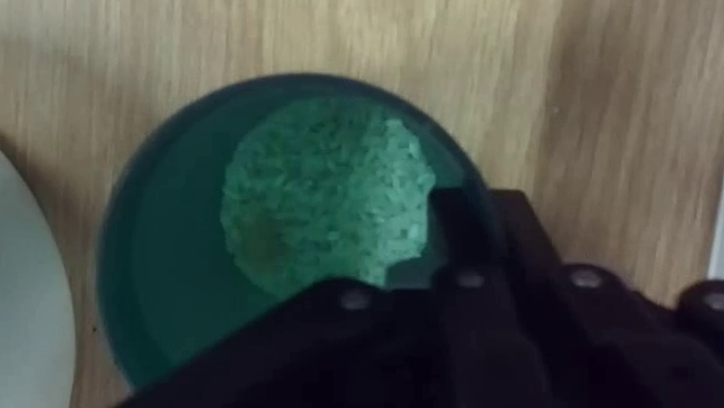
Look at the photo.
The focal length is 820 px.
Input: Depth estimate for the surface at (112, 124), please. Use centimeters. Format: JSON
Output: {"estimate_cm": 23.0}
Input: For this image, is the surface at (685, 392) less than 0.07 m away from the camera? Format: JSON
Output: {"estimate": false}
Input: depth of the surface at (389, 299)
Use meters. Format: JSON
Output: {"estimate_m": 0.124}
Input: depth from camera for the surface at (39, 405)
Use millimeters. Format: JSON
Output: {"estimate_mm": 216}
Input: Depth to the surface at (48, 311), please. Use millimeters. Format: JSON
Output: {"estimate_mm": 225}
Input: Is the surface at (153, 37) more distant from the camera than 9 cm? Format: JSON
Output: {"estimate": true}
